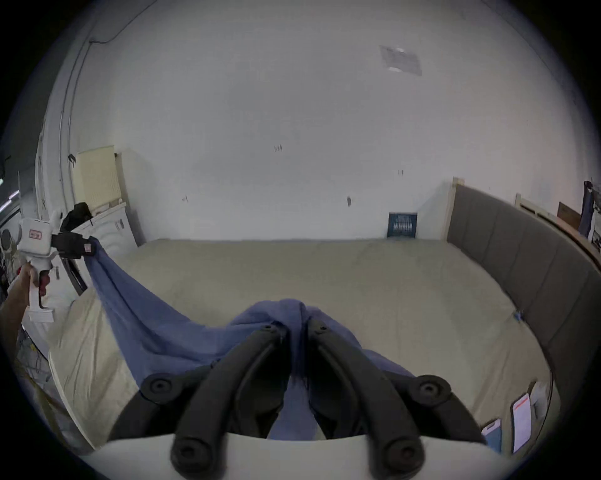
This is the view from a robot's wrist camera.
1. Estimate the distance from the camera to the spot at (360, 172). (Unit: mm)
794
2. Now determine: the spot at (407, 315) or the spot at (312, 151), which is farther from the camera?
spot at (312, 151)
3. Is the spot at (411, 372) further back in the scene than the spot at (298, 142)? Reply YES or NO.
NO
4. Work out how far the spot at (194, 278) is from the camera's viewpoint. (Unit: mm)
628
